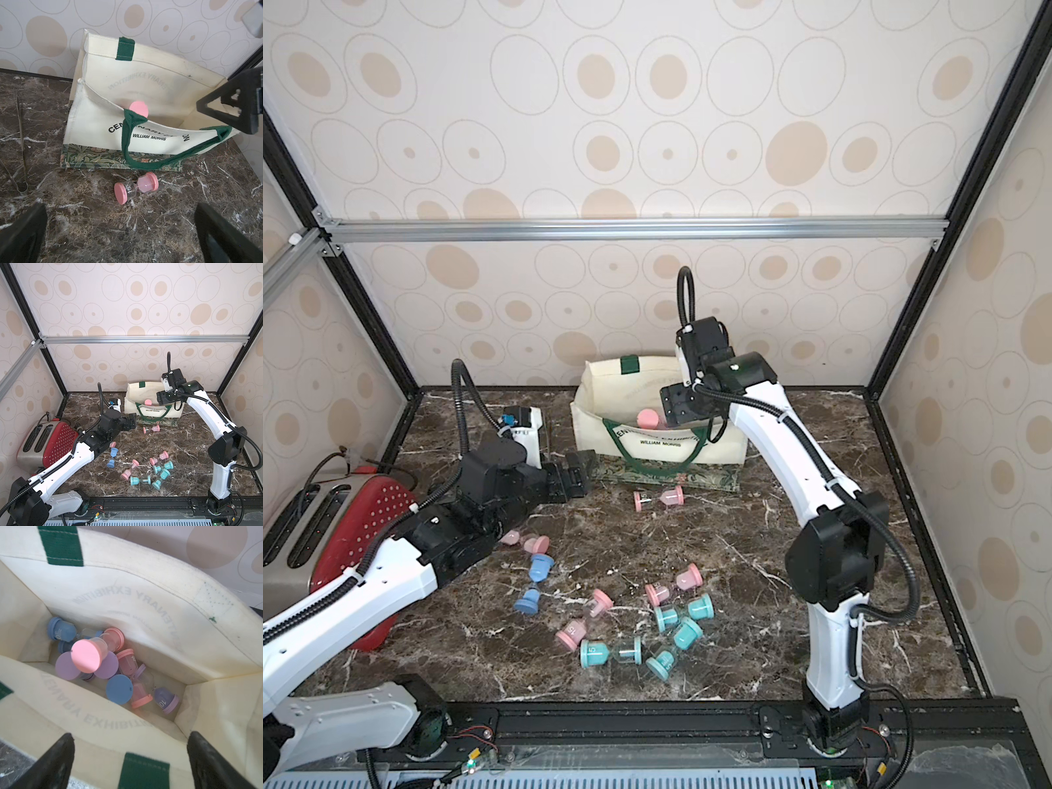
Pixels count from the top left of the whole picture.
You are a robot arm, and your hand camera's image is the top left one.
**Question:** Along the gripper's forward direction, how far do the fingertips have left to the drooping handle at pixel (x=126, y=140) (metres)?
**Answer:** 0.128 metres.

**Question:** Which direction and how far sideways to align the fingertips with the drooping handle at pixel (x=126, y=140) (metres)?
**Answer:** 0.008 metres right.

